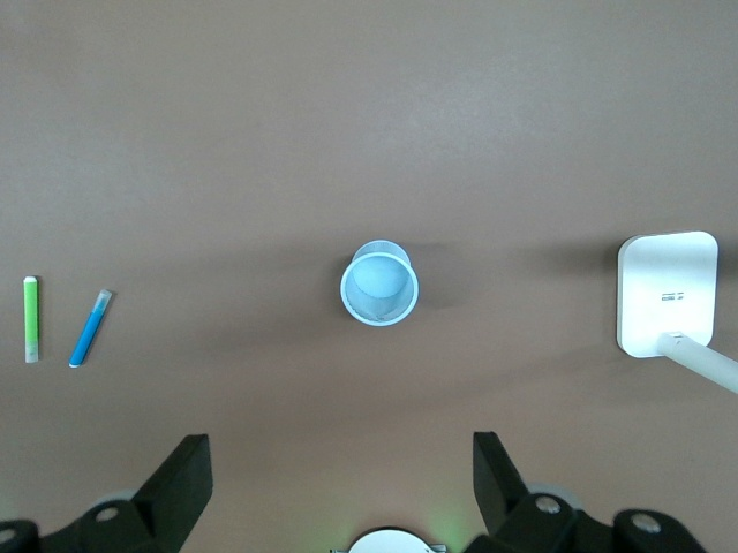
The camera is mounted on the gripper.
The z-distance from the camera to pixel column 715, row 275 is 57.9 cm.
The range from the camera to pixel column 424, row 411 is 66.1 cm.
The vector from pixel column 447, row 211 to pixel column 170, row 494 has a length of 52.0 cm.
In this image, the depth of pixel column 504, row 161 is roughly 57.5 cm.
